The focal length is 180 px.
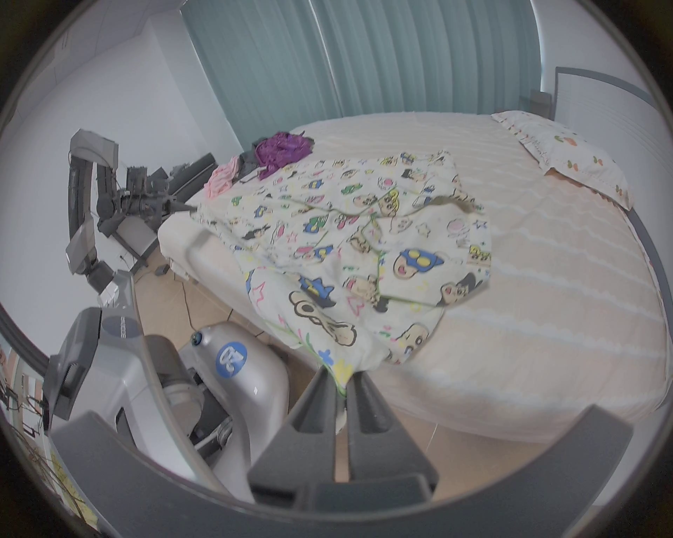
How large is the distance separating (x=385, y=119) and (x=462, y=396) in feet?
4.045

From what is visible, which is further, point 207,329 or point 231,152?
point 231,152

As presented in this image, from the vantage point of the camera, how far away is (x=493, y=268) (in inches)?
7.38

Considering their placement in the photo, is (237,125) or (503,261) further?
(237,125)

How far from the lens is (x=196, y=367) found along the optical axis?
0.395 metres

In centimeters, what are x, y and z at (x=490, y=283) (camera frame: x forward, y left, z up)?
(17.8, -18.7, -1.7)

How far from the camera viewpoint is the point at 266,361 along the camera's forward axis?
389 mm

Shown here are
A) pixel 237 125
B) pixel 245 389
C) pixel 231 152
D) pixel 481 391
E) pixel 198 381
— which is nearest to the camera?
pixel 481 391

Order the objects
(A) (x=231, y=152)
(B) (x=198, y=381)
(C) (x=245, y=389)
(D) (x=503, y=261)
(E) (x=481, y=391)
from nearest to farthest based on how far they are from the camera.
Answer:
(E) (x=481, y=391) < (D) (x=503, y=261) < (C) (x=245, y=389) < (B) (x=198, y=381) < (A) (x=231, y=152)

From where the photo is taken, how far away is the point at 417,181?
0.331 m

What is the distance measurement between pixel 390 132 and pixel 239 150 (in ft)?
8.006

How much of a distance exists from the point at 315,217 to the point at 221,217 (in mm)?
362

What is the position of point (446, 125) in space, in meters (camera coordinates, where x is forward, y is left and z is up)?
(0.587, -0.484, 0.632)

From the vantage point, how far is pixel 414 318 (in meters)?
0.171

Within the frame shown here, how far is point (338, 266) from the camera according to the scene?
246 mm

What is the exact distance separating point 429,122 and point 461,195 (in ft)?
2.464

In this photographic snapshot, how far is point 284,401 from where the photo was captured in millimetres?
339

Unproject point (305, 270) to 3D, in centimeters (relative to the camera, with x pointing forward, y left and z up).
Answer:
(25.9, 4.5, -0.1)

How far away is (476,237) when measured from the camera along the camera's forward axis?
21.9cm

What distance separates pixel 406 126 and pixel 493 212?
0.681 meters

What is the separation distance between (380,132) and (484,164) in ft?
1.612

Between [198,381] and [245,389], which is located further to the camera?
[198,381]

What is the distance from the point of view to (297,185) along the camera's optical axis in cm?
46.3
